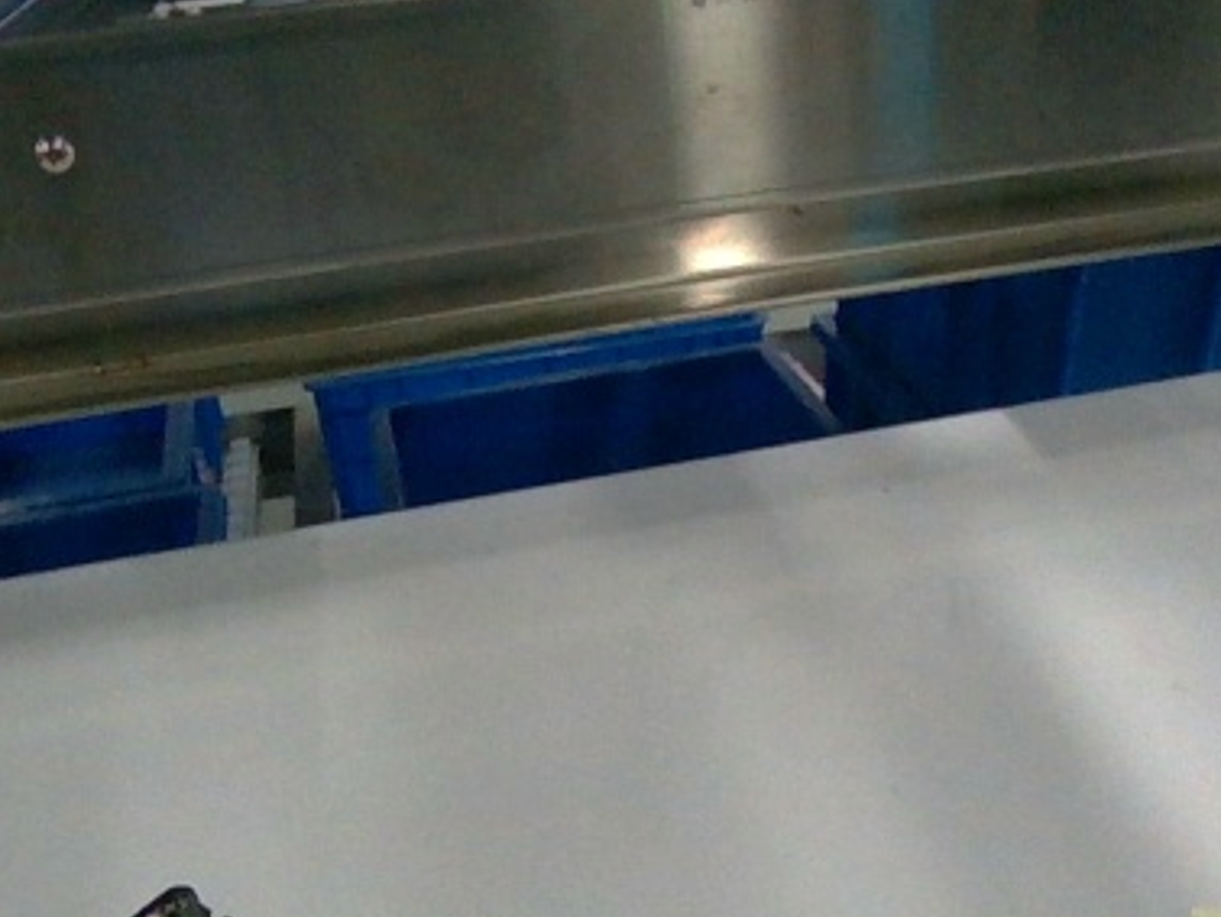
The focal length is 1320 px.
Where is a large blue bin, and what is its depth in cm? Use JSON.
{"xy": [399, 416], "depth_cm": 101.2}
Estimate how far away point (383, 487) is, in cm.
94.3
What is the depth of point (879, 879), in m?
0.335
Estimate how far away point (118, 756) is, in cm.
37.4
